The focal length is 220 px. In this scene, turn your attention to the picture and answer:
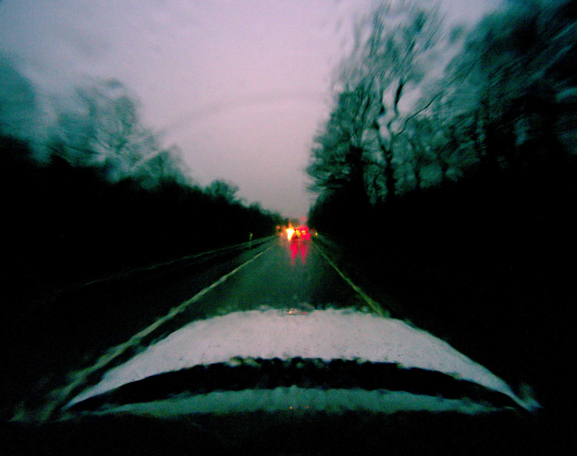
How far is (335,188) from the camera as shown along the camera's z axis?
32.0m

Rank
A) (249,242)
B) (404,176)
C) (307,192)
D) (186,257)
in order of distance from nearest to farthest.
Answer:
(186,257), (404,176), (249,242), (307,192)

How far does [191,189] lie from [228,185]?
27.6 ft

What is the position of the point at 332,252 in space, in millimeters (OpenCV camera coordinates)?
(2435, 1567, 13335)

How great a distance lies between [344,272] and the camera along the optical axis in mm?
7245

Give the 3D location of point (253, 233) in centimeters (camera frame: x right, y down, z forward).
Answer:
(-549, 101, 3039)

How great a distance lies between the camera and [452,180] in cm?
1124

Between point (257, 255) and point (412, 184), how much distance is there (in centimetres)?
1343

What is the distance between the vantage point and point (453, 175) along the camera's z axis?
41.2 feet

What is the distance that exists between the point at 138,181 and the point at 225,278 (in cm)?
1703

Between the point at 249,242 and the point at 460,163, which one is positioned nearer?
the point at 460,163

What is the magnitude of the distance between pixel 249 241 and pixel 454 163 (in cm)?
2449

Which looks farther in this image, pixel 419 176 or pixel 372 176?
pixel 372 176

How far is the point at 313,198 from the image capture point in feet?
107

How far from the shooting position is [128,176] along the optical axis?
17050mm

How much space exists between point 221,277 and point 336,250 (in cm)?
955

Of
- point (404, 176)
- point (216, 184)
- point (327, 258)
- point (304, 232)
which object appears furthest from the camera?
point (216, 184)

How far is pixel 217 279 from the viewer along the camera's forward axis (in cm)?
643

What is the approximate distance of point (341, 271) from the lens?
7373 millimetres

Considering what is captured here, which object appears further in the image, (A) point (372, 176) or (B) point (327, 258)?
(A) point (372, 176)

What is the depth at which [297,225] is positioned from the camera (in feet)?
81.6

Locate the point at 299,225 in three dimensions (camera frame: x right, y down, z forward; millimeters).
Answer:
(827, -157, 24874)

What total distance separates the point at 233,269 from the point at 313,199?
2624cm
